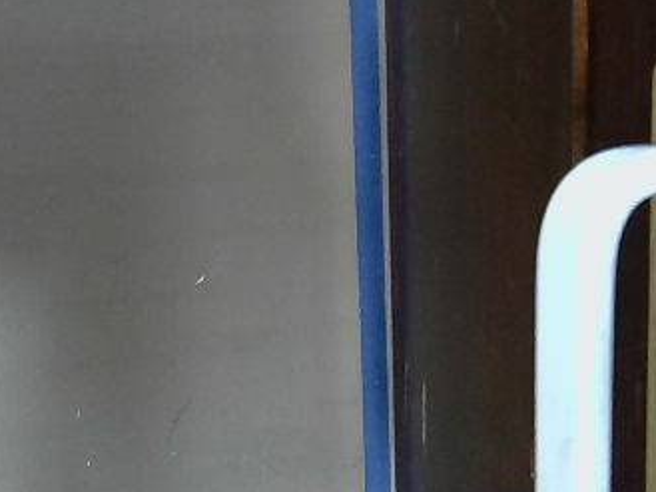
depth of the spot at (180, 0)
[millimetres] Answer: Approximately 294 mm.
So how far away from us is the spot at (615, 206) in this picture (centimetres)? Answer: Close to 15.4 cm.
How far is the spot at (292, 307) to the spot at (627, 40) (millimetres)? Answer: Just about 160 mm.
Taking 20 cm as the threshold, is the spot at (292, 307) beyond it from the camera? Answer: Yes
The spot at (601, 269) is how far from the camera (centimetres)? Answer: Its depth is about 15.4 cm.
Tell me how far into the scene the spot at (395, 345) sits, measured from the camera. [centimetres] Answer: That's 32.4 cm.
